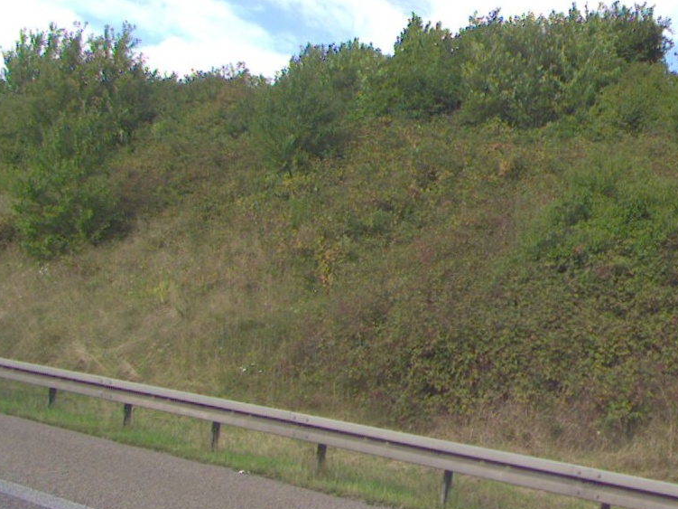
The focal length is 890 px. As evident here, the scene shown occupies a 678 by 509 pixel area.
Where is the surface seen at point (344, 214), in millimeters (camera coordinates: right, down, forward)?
(214, -952, 23590)

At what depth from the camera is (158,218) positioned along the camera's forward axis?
102 ft

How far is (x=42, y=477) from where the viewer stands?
29.8ft

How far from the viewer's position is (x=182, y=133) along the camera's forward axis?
125 ft

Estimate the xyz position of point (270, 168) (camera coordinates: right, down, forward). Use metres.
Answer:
(-2.13, -2.69, 31.55)

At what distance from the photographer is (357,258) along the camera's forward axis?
73.6 ft

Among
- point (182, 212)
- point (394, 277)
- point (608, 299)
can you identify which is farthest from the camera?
point (182, 212)

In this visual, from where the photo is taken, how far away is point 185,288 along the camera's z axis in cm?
2468

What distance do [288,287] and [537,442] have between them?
1056 centimetres

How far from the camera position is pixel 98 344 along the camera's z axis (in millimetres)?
22049

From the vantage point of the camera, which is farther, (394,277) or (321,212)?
(321,212)

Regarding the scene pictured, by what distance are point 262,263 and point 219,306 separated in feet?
5.80

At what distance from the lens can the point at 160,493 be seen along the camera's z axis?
877cm

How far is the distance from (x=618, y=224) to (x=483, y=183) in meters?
6.08

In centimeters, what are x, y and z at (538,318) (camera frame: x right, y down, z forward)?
(326, 97, 1443)

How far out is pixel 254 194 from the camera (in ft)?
93.0

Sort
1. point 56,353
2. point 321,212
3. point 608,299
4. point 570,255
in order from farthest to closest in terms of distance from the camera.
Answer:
point 321,212
point 56,353
point 570,255
point 608,299

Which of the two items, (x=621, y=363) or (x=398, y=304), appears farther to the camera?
(x=398, y=304)

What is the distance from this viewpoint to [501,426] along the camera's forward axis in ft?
43.5

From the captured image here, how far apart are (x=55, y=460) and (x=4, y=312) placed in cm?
1690

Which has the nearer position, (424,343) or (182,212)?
(424,343)

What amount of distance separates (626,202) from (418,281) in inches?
171

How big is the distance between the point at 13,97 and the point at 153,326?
32.1m
